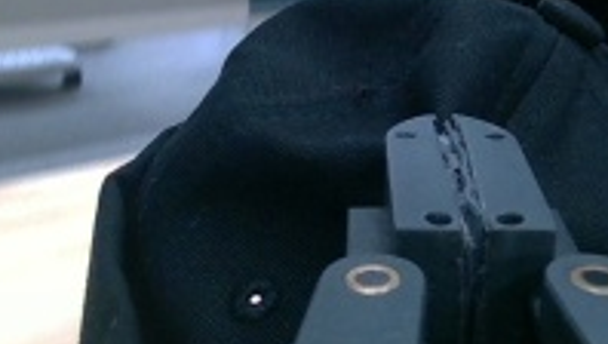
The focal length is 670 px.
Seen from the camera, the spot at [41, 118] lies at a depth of 1.78 metres.
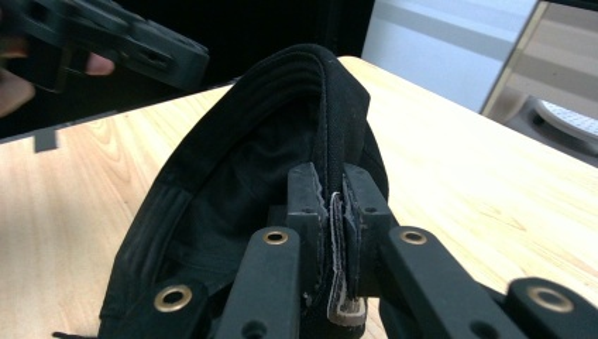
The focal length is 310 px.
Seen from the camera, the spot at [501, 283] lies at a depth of 0.25 metres.
